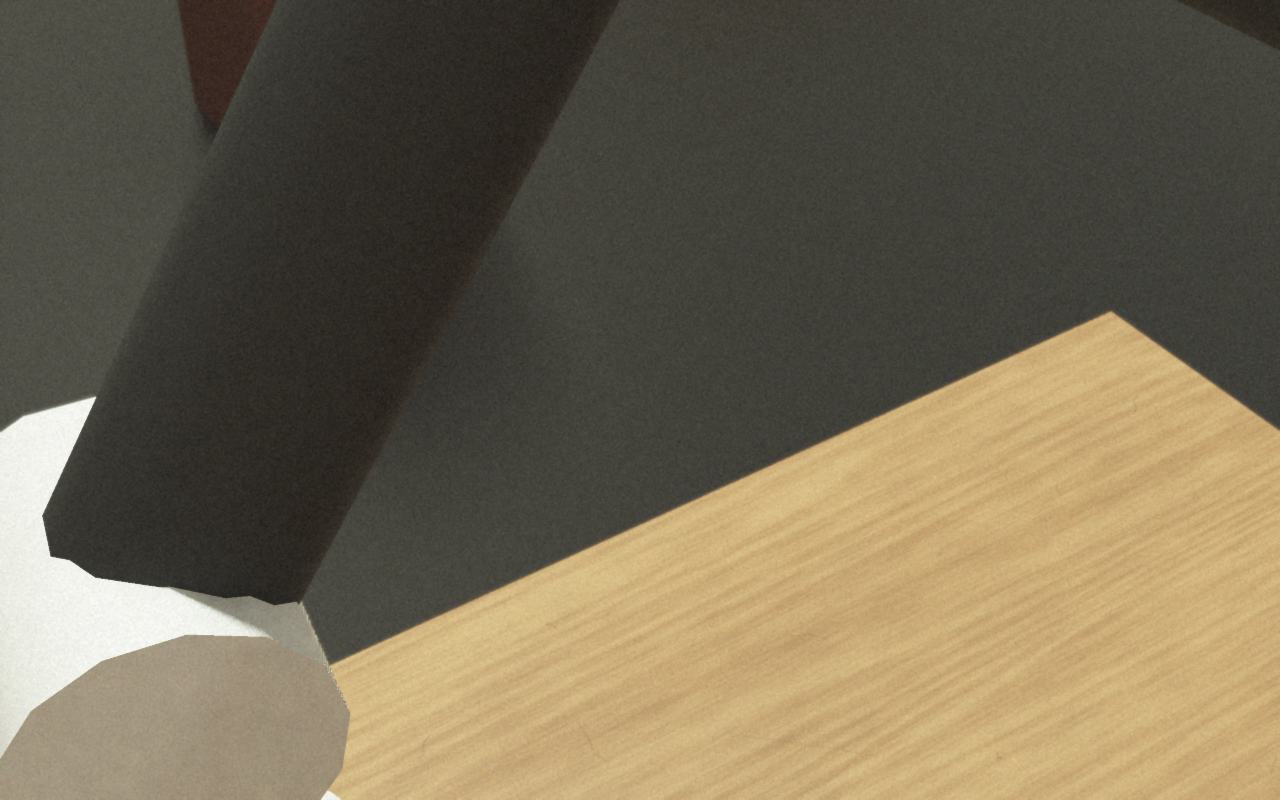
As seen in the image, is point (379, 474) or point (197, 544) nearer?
point (197, 544)

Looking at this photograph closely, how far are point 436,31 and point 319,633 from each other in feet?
4.917

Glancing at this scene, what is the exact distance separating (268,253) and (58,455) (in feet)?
0.254

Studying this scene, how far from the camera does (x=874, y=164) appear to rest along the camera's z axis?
232.9cm

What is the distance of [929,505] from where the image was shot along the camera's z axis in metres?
0.572

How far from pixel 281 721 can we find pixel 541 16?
134 millimetres

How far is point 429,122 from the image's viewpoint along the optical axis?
1.008ft

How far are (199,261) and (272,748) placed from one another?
0.296 feet

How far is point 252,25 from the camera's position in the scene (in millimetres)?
2158

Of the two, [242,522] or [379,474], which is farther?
[379,474]

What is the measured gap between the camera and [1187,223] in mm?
2230

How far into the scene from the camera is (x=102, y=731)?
1.108 feet

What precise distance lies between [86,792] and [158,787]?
0.013 metres

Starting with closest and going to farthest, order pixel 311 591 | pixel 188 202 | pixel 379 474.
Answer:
pixel 188 202, pixel 311 591, pixel 379 474

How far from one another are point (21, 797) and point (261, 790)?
0.043m

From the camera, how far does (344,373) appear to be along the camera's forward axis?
1.073ft

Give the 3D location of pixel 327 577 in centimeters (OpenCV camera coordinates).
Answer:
(-28.1, 15.9, 180.9)

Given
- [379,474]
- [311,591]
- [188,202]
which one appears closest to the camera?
[188,202]

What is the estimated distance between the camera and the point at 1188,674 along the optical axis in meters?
0.521

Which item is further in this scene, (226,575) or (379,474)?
(379,474)

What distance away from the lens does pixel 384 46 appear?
0.302 meters

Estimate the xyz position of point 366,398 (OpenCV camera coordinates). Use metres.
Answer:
(-0.045, 0.000, 0.334)

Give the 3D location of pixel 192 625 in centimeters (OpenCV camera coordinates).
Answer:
(-7.4, 3.8, 33.5)
